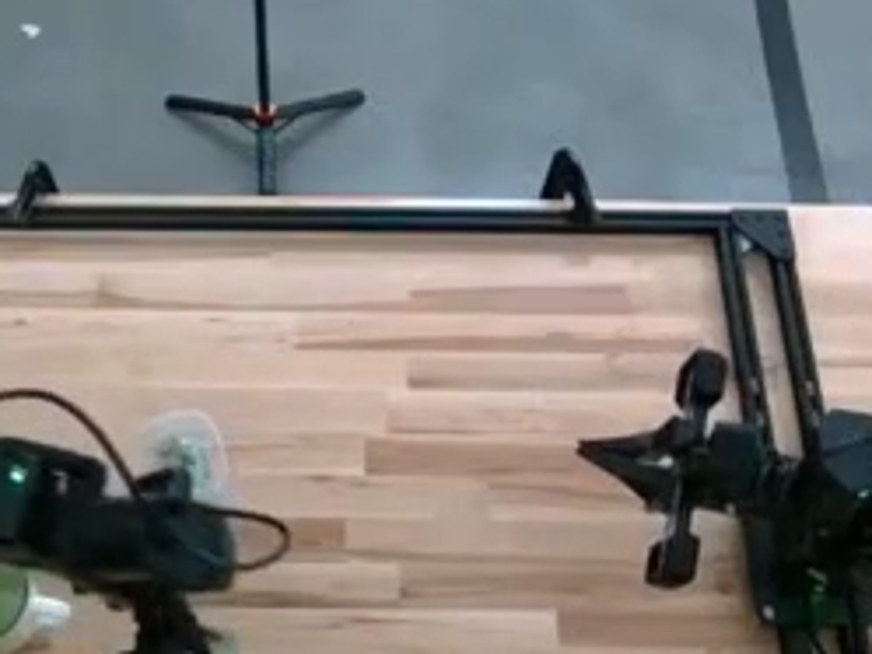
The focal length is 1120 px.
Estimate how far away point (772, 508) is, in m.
0.86
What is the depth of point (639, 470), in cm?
88.3
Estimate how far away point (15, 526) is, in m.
0.72
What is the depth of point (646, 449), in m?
0.89
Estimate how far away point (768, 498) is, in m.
0.85
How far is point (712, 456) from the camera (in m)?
0.82
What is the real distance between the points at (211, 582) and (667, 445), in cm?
37.0
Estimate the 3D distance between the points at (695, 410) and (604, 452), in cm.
8.3
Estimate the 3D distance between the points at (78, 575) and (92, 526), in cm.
6.9
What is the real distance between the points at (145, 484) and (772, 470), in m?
0.49
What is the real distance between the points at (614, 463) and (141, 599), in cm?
38.6
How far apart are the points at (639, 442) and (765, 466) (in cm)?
9.5
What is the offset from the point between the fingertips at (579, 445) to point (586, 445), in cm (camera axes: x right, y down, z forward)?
0.4, 0.0, -0.6
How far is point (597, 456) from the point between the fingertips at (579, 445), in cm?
1.8
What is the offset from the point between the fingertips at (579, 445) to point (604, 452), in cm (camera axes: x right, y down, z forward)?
1.7, 0.5, -1.2
